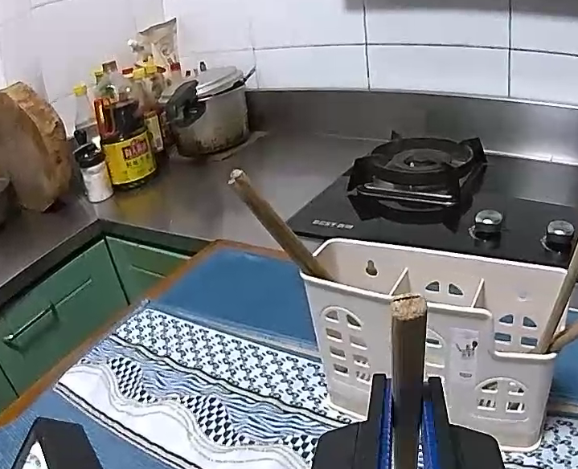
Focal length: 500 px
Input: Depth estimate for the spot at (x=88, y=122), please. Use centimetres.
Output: 110.2 centimetres
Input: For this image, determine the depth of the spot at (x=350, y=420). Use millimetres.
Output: 409 millimetres
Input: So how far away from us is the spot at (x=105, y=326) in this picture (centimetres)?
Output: 60.9 centimetres
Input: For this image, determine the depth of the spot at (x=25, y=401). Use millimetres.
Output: 506 millimetres
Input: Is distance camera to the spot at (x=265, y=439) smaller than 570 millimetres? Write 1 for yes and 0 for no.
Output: 1
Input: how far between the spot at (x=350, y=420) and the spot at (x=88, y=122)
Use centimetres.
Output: 97.7 centimetres
